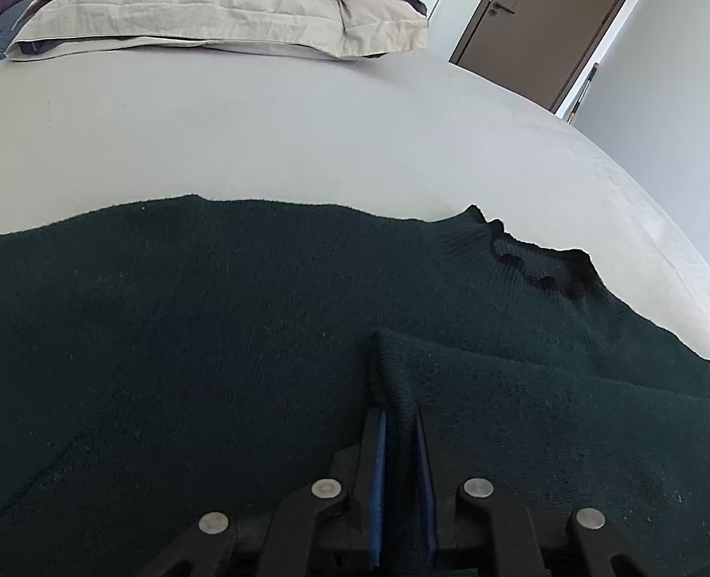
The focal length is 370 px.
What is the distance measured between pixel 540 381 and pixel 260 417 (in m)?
0.114

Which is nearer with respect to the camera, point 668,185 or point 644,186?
point 668,185

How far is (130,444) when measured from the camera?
0.082 m

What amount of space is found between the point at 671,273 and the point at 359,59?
55.8 cm

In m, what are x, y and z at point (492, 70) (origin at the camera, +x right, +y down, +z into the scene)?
(0.916, -1.577, 2.152)

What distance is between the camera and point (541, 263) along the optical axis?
22.1 centimetres

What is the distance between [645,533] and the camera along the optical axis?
0.314 feet

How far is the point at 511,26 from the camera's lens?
188.6cm

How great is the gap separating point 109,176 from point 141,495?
174 mm

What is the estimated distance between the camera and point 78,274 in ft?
0.364

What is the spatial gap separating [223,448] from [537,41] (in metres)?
2.857

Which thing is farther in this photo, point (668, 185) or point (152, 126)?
point (668, 185)

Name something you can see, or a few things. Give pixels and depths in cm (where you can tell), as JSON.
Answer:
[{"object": "brown door", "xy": [551, 7]}, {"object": "dark green knit sweater", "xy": [214, 356], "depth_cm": 11.1}]

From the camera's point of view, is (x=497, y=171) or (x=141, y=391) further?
(x=497, y=171)

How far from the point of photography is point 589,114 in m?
1.968

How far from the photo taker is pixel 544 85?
213.8cm

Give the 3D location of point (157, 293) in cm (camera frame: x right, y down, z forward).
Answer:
(-7.1, 0.0, 11.9)

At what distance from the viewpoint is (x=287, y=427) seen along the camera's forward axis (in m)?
0.103
